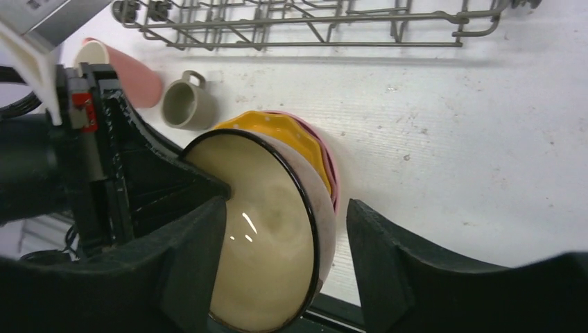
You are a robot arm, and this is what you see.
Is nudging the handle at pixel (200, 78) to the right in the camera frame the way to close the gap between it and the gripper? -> Yes.
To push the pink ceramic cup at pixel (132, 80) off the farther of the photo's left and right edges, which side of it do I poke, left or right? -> Left.
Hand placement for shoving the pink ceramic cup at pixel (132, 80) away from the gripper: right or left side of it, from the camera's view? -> Right.
